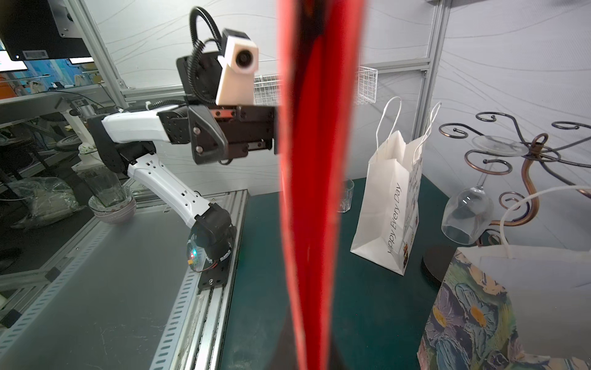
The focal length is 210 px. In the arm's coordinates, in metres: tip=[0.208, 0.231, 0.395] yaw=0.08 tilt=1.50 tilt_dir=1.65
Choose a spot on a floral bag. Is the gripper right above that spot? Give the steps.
Floral bag: pixel (479, 314)
Going straight down, the gripper lands at: (304, 299)
Offset right in the image ≈ 0.195 m
Offset up in the image ≈ 0.076 m (measured in the arm's xy plane; from this camera angle, the point appears below the landing spot)
Image right, in the arm's axes = (cos(yaw), sin(yaw)) = (cos(0.08), sin(0.08)) = (0.997, 0.080)
Image up, in the arm's axes = (-sin(yaw), cos(yaw)) = (-0.080, 0.997)
Move = offset right × image right + offset up × image up = 0.195 × (0.997, 0.080) + 0.076 × (-0.080, 0.997) = (0.188, 0.091) m
New position = tip + move = (0.208, 0.231) + (0.188, 0.091) = (0.396, 0.322) m
Length of the move = √(0.188² + 0.091²) = 0.209 m
Lined up (within 0.02 m)? 0.209 ≥ 0.02, so no
